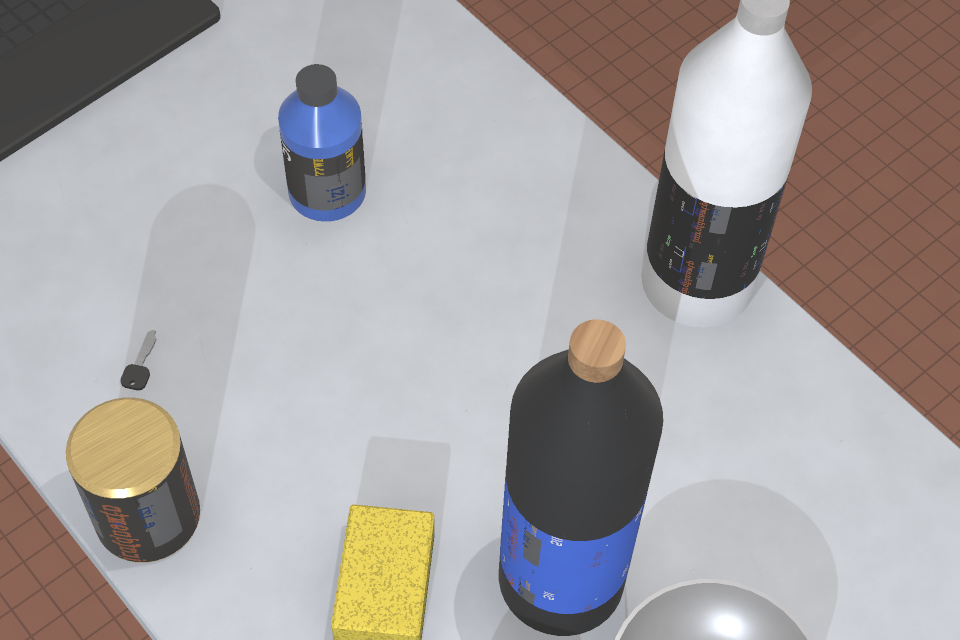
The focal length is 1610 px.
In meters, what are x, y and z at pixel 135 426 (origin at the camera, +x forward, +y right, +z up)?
(1.050, -0.225, -0.070)

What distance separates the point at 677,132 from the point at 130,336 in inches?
17.43

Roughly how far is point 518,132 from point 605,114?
1083 millimetres

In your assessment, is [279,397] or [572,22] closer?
[279,397]

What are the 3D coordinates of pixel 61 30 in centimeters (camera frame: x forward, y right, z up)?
(136.3, -35.5, 24.6)

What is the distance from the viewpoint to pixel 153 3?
4.531ft

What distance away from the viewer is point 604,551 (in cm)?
98.5

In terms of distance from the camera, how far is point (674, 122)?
107.9 centimetres

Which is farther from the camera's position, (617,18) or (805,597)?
(617,18)

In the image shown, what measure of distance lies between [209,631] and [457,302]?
0.316m

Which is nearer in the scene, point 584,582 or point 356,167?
point 584,582

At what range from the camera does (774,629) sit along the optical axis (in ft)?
3.516

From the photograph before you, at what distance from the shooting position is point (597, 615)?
1.079 meters

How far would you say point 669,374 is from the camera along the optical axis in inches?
47.52

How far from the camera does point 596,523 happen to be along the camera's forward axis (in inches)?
37.20

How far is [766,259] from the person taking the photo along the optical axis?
2.255 m

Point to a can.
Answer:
(134, 479)

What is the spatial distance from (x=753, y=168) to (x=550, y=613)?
12.75 inches
